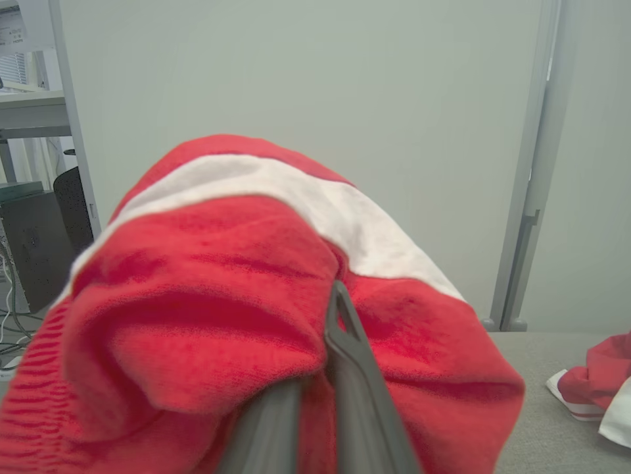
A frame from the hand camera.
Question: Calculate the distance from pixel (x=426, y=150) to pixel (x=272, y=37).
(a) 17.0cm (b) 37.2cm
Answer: (b)

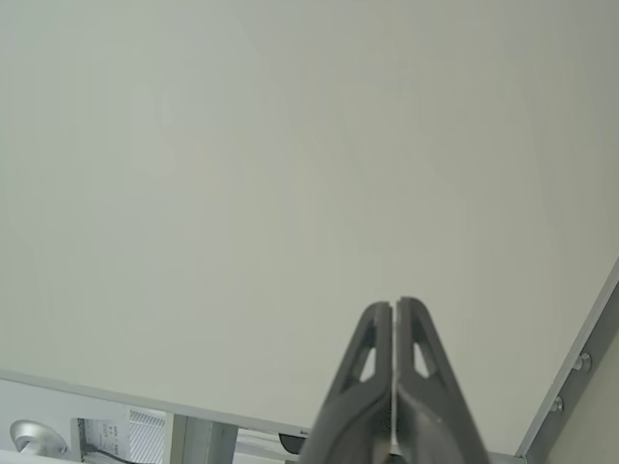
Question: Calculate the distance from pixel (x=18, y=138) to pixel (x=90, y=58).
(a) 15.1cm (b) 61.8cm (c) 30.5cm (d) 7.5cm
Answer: (a)

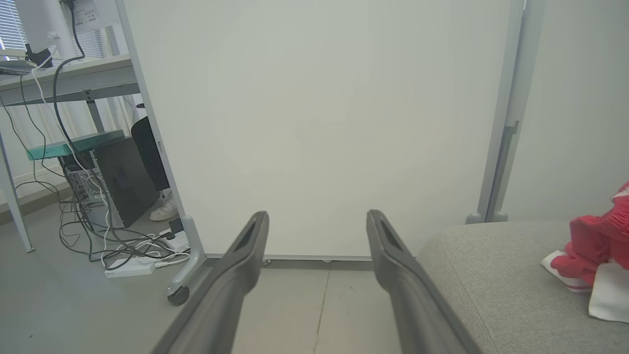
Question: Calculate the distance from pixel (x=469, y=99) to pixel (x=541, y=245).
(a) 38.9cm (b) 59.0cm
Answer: (a)

